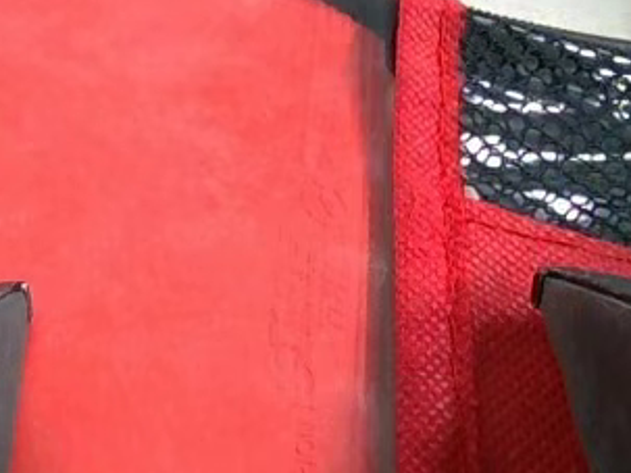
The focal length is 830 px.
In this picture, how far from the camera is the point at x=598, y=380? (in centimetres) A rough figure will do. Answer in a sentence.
Seen from the camera, the point at x=598, y=380 lies at a depth of 9 centimetres.

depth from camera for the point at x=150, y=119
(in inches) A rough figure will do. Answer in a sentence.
The camera is separated from the point at x=150, y=119 by 5 inches.

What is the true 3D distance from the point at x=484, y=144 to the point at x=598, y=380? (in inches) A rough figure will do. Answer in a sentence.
A straight line from the point at x=484, y=144 to the point at x=598, y=380 would be 2 inches long.

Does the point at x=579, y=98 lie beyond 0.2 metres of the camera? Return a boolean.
False

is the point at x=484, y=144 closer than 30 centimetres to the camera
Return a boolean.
True

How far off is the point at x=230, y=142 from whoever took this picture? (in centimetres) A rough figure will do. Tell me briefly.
The point at x=230, y=142 is at a depth of 13 centimetres.

